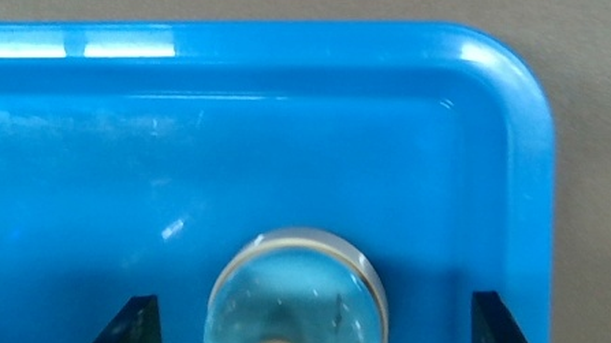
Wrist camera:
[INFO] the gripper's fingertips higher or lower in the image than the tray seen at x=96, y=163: Lower
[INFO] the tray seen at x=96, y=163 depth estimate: 201 millimetres
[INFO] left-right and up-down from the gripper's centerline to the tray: Left 86 millimetres and up 35 millimetres
